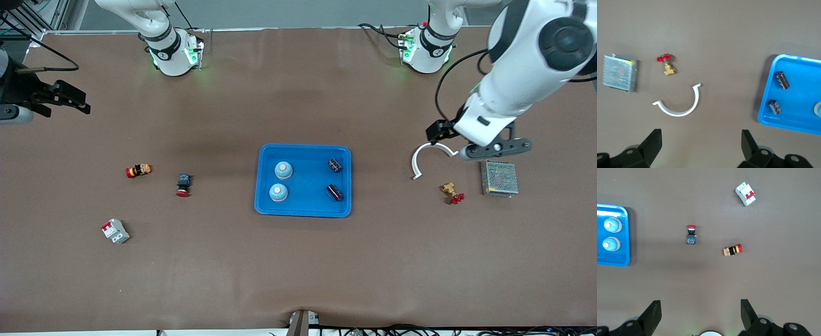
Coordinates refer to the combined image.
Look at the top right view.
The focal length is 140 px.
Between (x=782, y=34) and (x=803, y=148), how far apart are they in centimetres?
46.2

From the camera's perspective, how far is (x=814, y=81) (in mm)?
487

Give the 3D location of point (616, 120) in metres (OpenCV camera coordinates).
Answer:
(-0.397, 0.150, 0.570)

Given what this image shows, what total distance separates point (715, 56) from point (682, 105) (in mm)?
231

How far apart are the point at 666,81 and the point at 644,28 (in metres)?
0.203

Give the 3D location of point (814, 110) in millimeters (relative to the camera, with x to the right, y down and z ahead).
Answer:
(393, 95, 506)

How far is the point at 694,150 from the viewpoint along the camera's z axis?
579 millimetres

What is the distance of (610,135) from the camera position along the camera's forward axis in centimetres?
58.7

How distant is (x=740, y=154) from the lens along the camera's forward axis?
0.570 metres

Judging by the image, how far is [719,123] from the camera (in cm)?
54.5

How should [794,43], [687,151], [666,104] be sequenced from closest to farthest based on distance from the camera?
[794,43], [666,104], [687,151]

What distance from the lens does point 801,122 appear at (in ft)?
1.694

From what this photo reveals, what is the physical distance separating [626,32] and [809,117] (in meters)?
0.755

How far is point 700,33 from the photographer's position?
474 mm

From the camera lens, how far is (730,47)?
47.9cm

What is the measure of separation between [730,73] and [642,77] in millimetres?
337

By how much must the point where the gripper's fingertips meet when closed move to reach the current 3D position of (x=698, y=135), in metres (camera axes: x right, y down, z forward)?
(-0.039, 0.148, 0.398)

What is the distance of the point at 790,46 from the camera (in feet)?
1.531

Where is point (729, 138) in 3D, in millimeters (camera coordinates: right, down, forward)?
(80, 220, 557)

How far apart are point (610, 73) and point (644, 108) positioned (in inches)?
7.09

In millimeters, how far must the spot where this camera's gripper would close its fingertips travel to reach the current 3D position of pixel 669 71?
366

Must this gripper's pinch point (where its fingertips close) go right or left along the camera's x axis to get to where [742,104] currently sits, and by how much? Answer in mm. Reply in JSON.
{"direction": "right", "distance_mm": 135}

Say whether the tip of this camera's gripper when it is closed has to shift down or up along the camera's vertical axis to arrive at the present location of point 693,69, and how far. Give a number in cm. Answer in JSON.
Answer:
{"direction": "up", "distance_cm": 12.0}

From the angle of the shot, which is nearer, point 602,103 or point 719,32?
point 719,32

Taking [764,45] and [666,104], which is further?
[666,104]

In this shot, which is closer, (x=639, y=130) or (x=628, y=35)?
(x=628, y=35)

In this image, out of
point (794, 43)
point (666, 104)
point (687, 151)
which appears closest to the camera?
point (794, 43)
